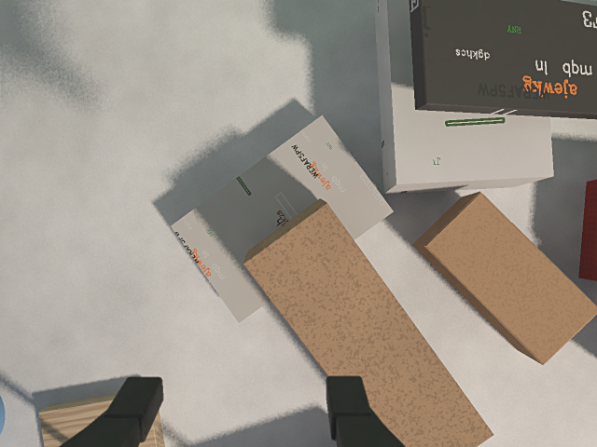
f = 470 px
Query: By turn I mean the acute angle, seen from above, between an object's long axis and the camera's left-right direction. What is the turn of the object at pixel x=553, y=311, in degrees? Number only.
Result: 46
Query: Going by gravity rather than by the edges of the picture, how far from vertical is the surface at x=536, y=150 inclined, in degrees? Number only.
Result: 90
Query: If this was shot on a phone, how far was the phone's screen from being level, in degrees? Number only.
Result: 4
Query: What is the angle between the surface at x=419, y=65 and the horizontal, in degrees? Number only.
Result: 66
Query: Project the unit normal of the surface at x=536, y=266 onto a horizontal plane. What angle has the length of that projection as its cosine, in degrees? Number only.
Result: 90
